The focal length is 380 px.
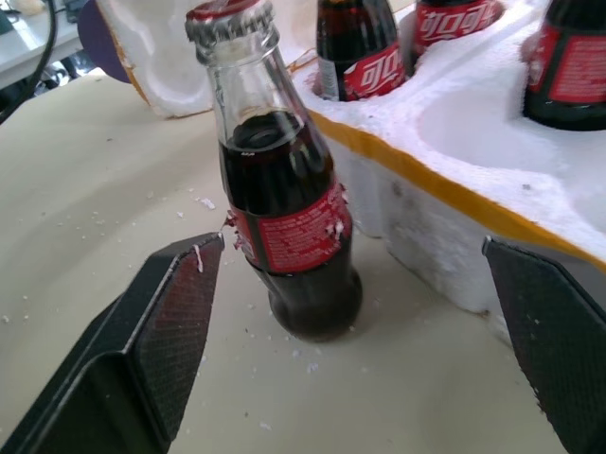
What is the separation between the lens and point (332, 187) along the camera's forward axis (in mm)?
160

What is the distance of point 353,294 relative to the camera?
0.703 ft

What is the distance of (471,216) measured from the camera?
150 millimetres

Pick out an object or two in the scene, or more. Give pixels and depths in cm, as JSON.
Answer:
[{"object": "crate", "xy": [492, 180], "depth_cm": 14.4}]

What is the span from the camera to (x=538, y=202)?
13.3 cm

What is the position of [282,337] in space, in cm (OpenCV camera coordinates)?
(-1.0, 6.9, 23.2)

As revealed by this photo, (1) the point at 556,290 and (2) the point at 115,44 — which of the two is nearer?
(1) the point at 556,290

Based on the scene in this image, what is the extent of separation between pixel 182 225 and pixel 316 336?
16.5cm

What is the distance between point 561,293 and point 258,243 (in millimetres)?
115

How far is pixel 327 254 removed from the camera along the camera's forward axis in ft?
0.557

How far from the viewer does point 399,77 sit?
0.218 meters

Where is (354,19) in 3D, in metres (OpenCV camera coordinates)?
(0.029, -0.107, 0.192)

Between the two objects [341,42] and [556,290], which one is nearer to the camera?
[556,290]

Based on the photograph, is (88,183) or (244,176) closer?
(244,176)

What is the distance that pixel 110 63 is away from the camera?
439mm

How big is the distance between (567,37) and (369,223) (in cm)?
13.7

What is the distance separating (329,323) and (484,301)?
8.3 centimetres

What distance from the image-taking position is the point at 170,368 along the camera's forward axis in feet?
0.222
